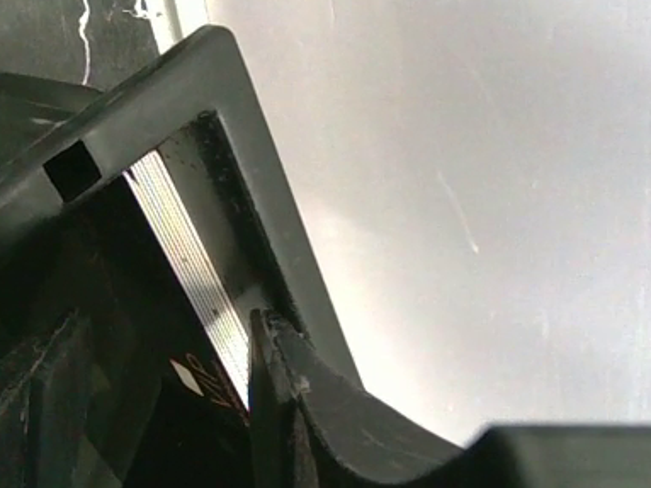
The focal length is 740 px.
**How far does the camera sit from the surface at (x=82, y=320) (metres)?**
0.133

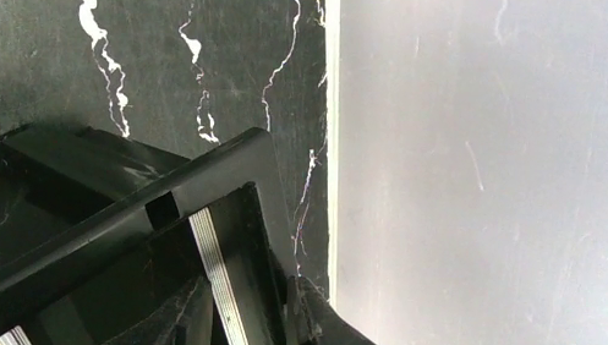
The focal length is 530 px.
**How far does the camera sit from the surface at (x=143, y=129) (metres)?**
0.192

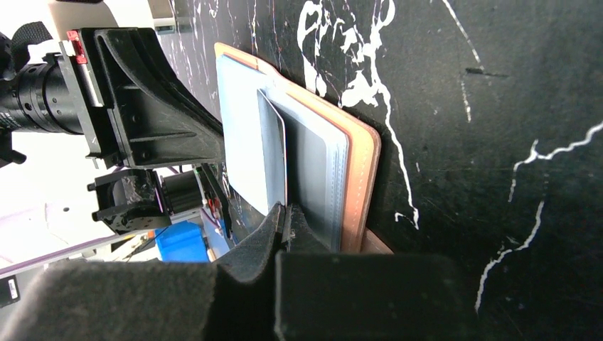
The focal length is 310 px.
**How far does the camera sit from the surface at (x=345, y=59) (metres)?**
0.104

